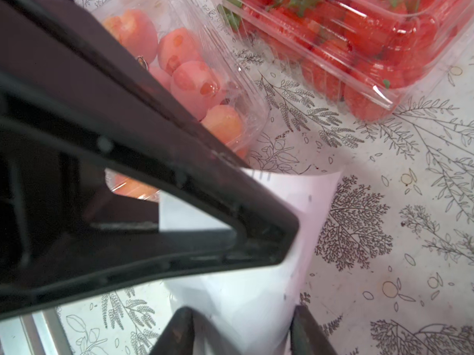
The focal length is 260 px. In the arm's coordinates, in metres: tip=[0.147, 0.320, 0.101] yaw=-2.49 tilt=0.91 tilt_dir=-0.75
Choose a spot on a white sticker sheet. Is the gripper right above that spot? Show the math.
White sticker sheet: pixel (311, 201)
Spot straight below the gripper: (241, 324)
Offset right in the picture ≈ 0.027 m
Offset up in the picture ≈ 0.032 m
Picture right, in the arm's axes = (cos(yaw), sin(yaw)) = (cos(-2.49), sin(-2.49)) = (-0.795, -0.606)
Picture up, in the arm's axes = (-sin(yaw), cos(yaw)) = (0.606, -0.795)
Move = offset right × picture right + offset up × picture up = 0.027 × (-0.795, -0.606) + 0.032 × (0.606, -0.795) = (-0.002, -0.042) m
Goal = tip + move = (0.147, 0.320) + (-0.002, -0.042) = (0.145, 0.278) m
Distance to move = √((-0.002)² + (-0.042)²) = 0.042 m
Lined up (within 0.02 m)? 0.042 ≥ 0.02, so no
